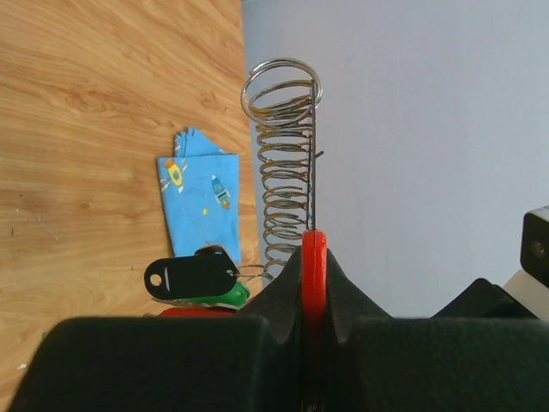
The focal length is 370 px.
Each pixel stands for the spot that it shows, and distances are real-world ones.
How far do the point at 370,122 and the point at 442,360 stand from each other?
75.2cm

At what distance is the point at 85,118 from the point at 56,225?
10.8 cm

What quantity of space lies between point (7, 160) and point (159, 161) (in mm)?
179

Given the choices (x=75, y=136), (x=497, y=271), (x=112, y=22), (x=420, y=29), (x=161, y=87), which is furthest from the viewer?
(x=420, y=29)

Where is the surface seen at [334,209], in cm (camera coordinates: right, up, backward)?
(12.7, -0.6, -76.3)

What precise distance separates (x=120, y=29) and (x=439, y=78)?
1.828ft

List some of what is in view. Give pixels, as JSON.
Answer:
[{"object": "black tag", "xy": [190, 276]}, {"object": "green cap", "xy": [225, 298]}]

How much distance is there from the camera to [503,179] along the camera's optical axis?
2.137 ft

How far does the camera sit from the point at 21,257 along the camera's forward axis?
31.0 centimetres

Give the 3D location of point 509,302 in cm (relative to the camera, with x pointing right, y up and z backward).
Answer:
(12.7, -5.2, -18.6)

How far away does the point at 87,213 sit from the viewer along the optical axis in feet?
1.219

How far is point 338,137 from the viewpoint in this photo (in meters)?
0.760

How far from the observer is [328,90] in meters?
0.767

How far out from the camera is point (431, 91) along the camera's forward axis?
2.282ft

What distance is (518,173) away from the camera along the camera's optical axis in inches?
25.26

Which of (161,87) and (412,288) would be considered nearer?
(161,87)

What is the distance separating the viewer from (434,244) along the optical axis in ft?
2.282

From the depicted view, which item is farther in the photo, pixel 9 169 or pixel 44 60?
pixel 44 60
